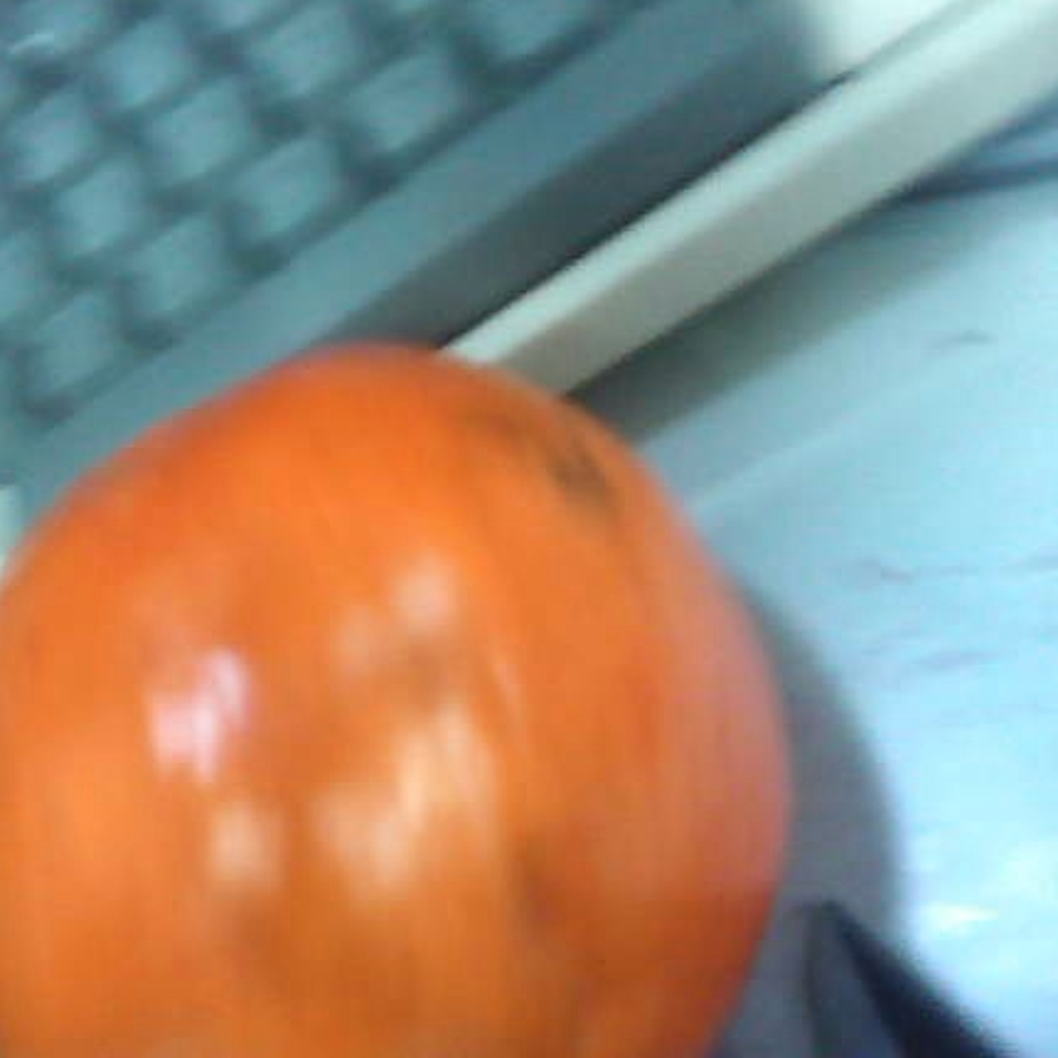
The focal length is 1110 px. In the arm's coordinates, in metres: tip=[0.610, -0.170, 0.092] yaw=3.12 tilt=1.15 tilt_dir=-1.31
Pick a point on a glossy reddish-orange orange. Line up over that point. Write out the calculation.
Glossy reddish-orange orange: at (362, 712)
Going straight down, the gripper lands at: (359, 917)
Offset right in the picture ~ 0.015 m
Offset up in the picture ~ 0.009 m
Picture right, in the arm's axes = (cos(yaw), sin(yaw)) = (cos(3.12), sin(3.12)) = (-1.000, 0.022)
Picture up, in the arm's axes = (-sin(yaw), cos(yaw)) = (-0.022, -1.000)
Move = offset right * picture right + offset up * picture up = 0.015 * (-1.000, 0.022) + 0.009 * (-0.022, -1.000) = (-0.015, -0.009) m
New position = tip + move = (0.610, -0.170) + (-0.015, -0.009) = (0.595, -0.179) m
Length of the move = sqrt((-0.015)**2 + (-0.009)**2) = 0.017 m
Lined up before moving (within 0.02 m)? 0.017 < 0.02, so yes
